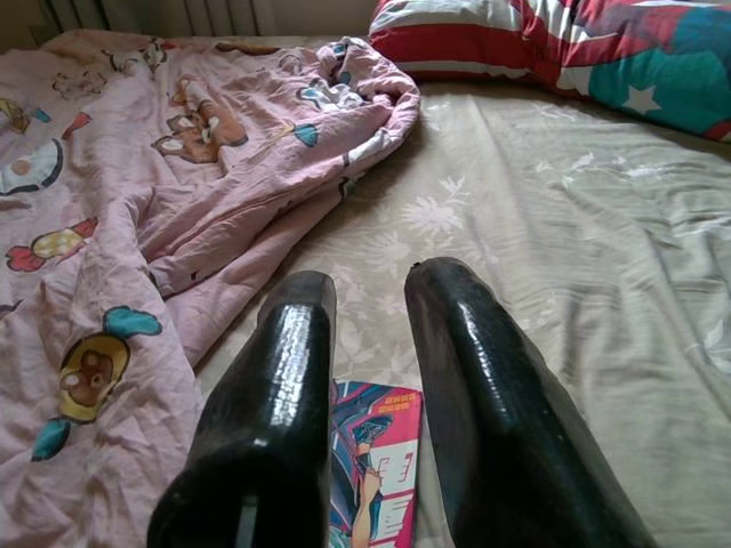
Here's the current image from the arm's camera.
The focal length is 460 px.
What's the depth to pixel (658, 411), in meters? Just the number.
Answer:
0.43
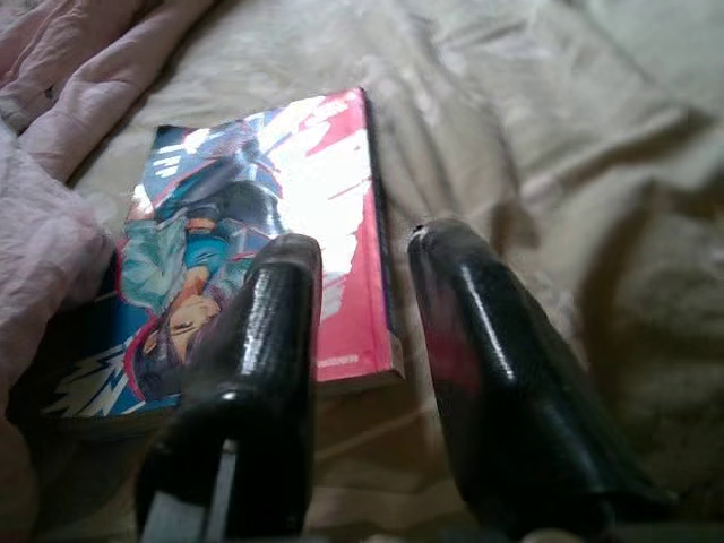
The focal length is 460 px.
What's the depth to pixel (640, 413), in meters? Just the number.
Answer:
0.17
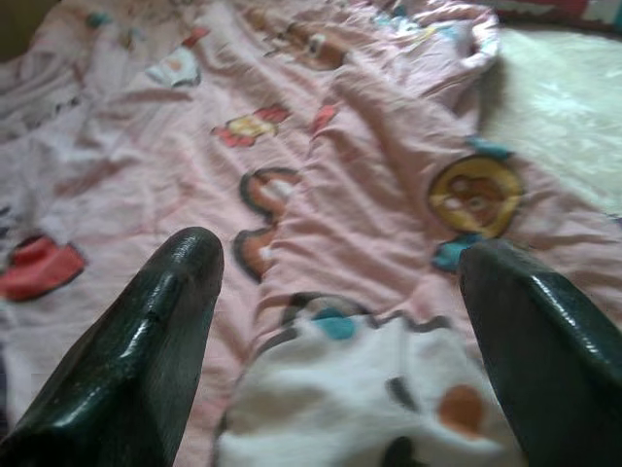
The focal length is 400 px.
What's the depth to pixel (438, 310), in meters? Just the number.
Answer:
0.27
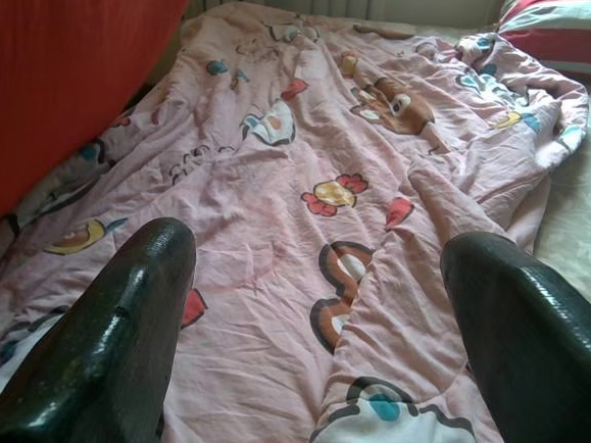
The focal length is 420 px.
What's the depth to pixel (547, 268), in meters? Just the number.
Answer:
0.07
